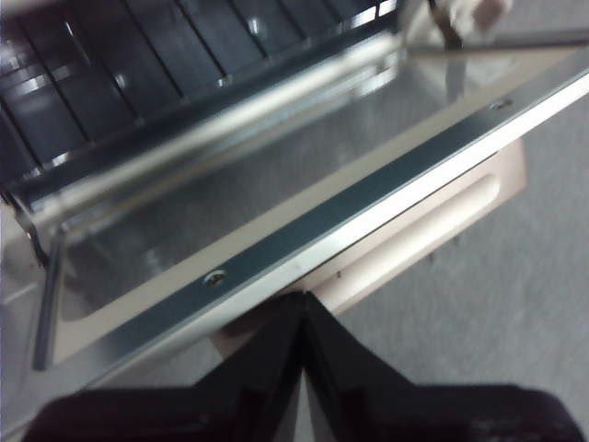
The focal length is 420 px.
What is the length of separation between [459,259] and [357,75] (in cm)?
14.8

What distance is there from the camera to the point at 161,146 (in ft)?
0.799

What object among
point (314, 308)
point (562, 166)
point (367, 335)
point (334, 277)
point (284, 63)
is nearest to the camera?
point (314, 308)

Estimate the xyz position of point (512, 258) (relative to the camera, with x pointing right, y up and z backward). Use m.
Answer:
(0.155, -0.027, -0.309)

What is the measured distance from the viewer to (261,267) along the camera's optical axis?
12.3 cm

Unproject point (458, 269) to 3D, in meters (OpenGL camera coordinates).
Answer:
(0.113, -0.034, -0.301)

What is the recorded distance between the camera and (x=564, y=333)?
11.93 inches

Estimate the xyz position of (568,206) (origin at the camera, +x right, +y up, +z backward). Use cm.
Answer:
(20.6, 1.2, -32.5)

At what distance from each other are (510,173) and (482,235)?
16.5cm

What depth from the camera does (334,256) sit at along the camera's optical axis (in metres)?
0.130

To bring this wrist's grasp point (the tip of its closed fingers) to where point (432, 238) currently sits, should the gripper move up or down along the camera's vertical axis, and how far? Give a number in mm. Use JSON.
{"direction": "up", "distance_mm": 24}

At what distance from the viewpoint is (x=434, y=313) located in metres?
0.293

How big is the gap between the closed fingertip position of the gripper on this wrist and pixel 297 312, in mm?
11

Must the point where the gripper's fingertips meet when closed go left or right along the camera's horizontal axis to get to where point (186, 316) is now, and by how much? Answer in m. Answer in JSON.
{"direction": "left", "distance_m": 0.034}

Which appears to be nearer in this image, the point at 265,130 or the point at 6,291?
the point at 6,291

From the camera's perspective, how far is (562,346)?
301 mm

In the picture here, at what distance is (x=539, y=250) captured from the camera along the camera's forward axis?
31.4 centimetres

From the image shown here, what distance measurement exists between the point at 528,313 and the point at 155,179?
0.271 m

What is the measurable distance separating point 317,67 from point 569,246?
0.231 m

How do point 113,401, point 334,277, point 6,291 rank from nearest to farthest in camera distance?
point 113,401 → point 334,277 → point 6,291

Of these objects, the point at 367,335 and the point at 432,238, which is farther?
the point at 367,335

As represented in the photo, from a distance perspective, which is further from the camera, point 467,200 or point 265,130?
point 265,130

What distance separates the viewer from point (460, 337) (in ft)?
0.958

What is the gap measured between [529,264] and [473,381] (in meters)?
0.096

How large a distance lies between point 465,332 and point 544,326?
0.061 meters

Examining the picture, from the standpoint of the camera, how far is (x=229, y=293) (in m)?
0.120

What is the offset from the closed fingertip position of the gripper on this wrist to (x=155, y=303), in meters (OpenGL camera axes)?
(-0.046, 0.004, -0.008)
